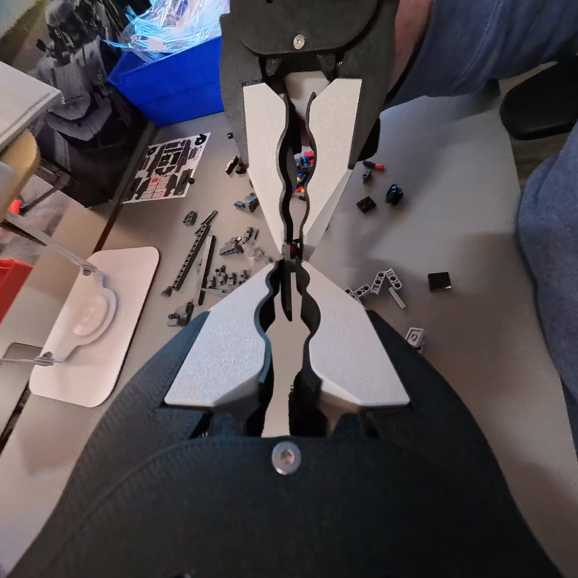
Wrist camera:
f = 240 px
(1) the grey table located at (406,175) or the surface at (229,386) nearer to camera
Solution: The surface at (229,386)
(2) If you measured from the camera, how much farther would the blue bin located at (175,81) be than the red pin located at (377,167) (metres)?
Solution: Approx. 0.129 m
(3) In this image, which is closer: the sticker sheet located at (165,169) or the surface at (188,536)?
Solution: The surface at (188,536)
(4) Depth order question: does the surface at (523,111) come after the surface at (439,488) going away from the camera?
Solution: Yes
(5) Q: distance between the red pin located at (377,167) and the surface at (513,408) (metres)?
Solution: Approx. 0.267 m
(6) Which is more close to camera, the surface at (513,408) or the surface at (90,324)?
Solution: The surface at (513,408)
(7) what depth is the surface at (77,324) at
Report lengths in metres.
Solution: Approx. 0.350 m
